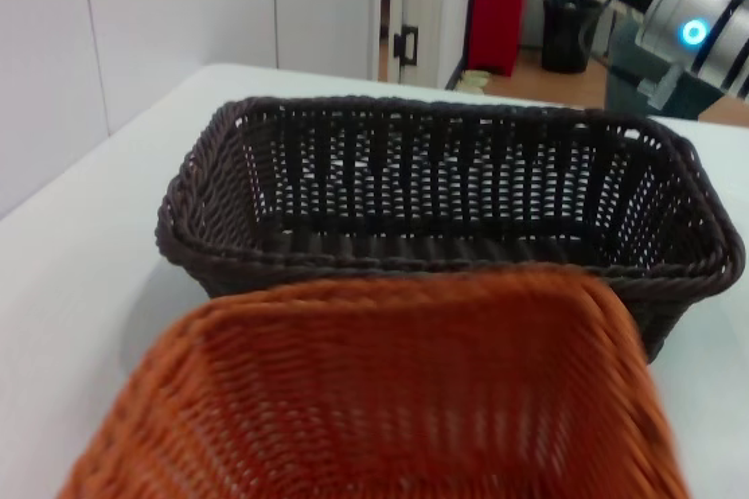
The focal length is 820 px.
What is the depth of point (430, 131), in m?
0.531
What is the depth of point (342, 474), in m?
0.375
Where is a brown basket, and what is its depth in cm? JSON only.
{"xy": [444, 184], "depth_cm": 54.4}
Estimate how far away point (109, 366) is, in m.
0.449
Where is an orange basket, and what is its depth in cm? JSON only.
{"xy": [378, 427], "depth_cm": 36.3}
